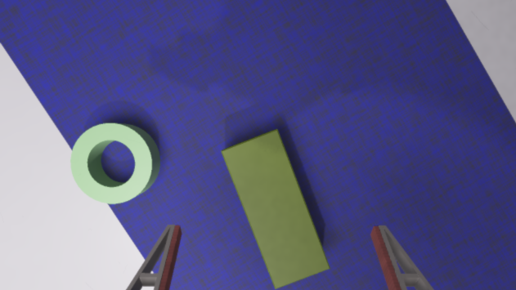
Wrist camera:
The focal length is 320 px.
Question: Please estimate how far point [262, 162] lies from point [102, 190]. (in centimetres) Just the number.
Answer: 11.0

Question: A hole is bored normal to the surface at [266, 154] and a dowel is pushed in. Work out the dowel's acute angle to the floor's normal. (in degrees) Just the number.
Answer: 0

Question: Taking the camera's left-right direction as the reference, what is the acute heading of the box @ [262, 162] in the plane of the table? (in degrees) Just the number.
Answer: 69

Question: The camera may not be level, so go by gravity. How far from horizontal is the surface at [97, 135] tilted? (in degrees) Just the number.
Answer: 0

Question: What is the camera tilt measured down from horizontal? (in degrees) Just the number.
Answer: 87

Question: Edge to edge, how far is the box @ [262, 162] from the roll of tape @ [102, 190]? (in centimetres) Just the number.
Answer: 4.8

